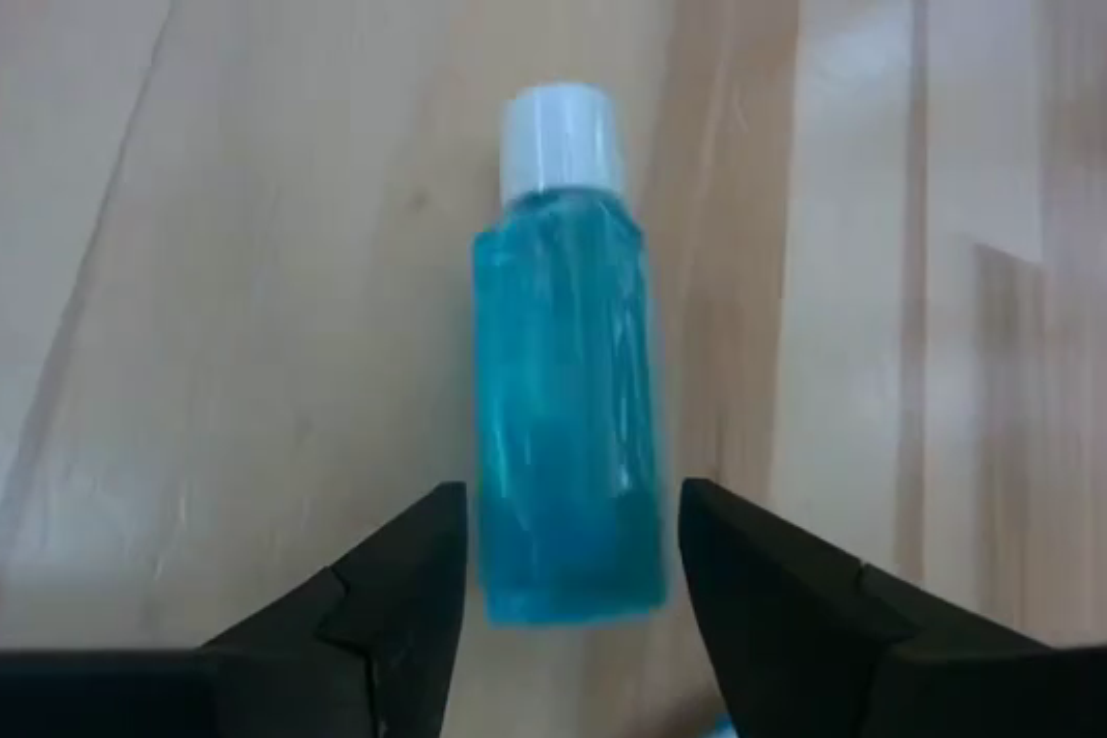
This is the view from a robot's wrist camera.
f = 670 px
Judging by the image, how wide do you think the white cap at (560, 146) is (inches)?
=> 0.8 inches
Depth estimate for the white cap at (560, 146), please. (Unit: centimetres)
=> 11.1 centimetres
